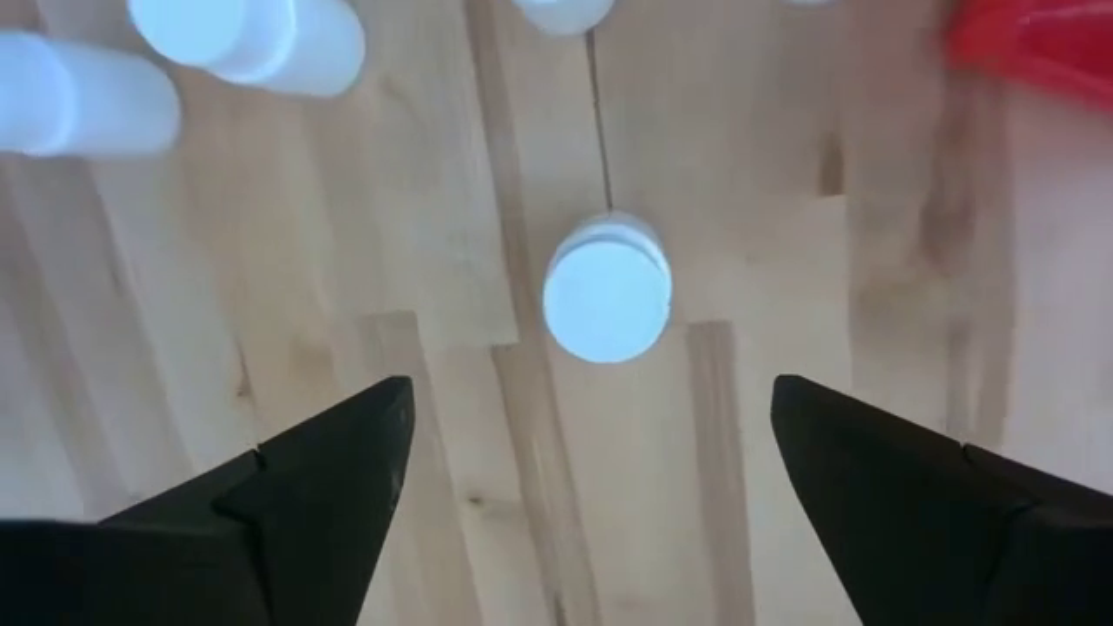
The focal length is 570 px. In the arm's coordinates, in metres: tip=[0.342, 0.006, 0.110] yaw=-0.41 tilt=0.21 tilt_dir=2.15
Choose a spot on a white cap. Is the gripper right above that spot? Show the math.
White cap: pixel (609, 284)
Going straight down, the gripper lands at: (624, 329)
Gap right in the picture ≈ -0.005 m
Gap up in the picture ≈ 0.013 m
Picture right, in the arm's axes = (cos(yaw), sin(yaw)) = (cos(-0.41), sin(-0.41)) = (0.917, -0.399)
Picture up, in the arm's axes = (-sin(yaw), cos(yaw)) = (0.399, 0.917)
Move = gap right × picture right + gap up × picture up = -0.005 × (0.917, -0.399) + 0.013 × (0.399, 0.917) = (0.001, 0.014) m
New position = tip + move = (0.342, 0.006) + (0.001, 0.014) = (0.343, 0.020) m
Distance to move = √(0.001² + 0.014²) = 0.014 m
Lined up (within 0.02 m)? 0.014 < 0.02, so yes
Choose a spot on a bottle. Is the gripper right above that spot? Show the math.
Bottle: pixel (91, 105)
Going straight down, the gripper lands at: (624, 329)
Gap right in the picture ≈ -0.188 m
Gap up in the picture ≈ 0.067 m
Picture right, in the arm's axes = (cos(yaw), sin(yaw)) = (cos(-0.41), sin(-0.41)) = (0.917, -0.399)
Picture up, in the arm's axes = (-sin(yaw), cos(yaw)) = (0.399, 0.917)
Move = gap right × picture right + gap up × picture up = -0.188 × (0.917, -0.399) + 0.067 × (0.399, 0.917) = (-0.146, 0.136) m
New position = tip + move = (0.342, 0.006) + (-0.146, 0.136) = (0.196, 0.142) m
Distance to move = √((-0.146)² + 0.136²) = 0.200 m
Lined up (within 0.02 m)? 0.200 ≥ 0.02, so no
